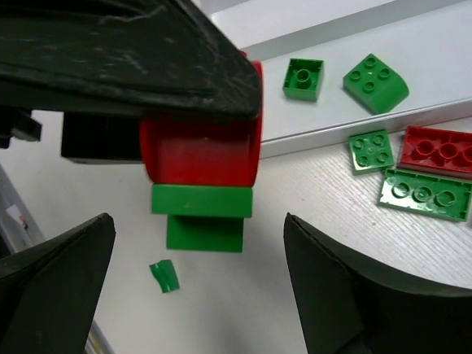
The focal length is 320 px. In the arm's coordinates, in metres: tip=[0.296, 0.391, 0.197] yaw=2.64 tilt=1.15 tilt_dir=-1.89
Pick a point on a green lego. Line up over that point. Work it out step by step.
Green lego: at (200, 200)
Where the gripper would land: (273, 243)
Offset right in the picture ≈ 0.024 m (measured in the arm's xy plane; from this camera angle, the point appears left of the landing spot)
Offset up in the picture ≈ 0.000 m
Picture right, in the arm's axes = (cos(yaw), sin(yaw)) = (cos(2.64), sin(2.64)) = (-0.877, 0.481)
Picture up, in the arm's axes = (-sin(yaw), cos(yaw)) = (-0.481, -0.877)
Move = offset right × picture right + offset up × picture up = 0.024 × (-0.877, 0.481) + 0.000 × (-0.481, -0.877) = (-0.021, 0.012) m
Goal = tip + move = (0.296, 0.391) + (-0.021, 0.012) = (0.275, 0.403) m
Distance to move = √((-0.021)² + 0.012²) = 0.024 m
Lined up before the move (within 0.02 m)? 0.024 ≥ 0.02, so no
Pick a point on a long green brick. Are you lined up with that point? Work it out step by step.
Long green brick: at (427, 195)
Where the gripper would land: (273, 243)
Offset right in the picture ≈ 0.132 m
Offset up in the picture ≈ 0.037 m
Picture right, in the arm's axes = (cos(yaw), sin(yaw)) = (cos(2.64), sin(2.64)) = (-0.877, 0.481)
Picture up, in the arm's axes = (-sin(yaw), cos(yaw)) = (-0.481, -0.877)
Move = offset right × picture right + offset up × picture up = 0.132 × (-0.877, 0.481) + 0.037 × (-0.481, -0.877) = (-0.134, 0.031) m
Goal = tip + move = (0.296, 0.391) + (-0.134, 0.031) = (0.162, 0.422) m
Distance to move = √((-0.134)² + 0.031²) = 0.138 m
Lined up (within 0.02 m)? 0.138 ≥ 0.02, so no
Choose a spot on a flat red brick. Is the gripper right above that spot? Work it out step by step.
Flat red brick: at (438, 147)
Where the gripper would land: (273, 243)
Offset right in the picture ≈ 0.142 m
Offset up in the picture ≈ 0.074 m
Picture right, in the arm's axes = (cos(yaw), sin(yaw)) = (cos(2.64), sin(2.64)) = (-0.877, 0.481)
Picture up, in the arm's axes = (-sin(yaw), cos(yaw)) = (-0.481, -0.877)
Move = offset right × picture right + offset up × picture up = 0.142 × (-0.877, 0.481) + 0.074 × (-0.481, -0.877) = (-0.160, 0.003) m
Goal = tip + move = (0.296, 0.391) + (-0.160, 0.003) = (0.136, 0.394) m
Distance to move = √((-0.160)² + 0.003²) = 0.160 m
Lined up (within 0.02 m)? 0.160 ≥ 0.02, so no
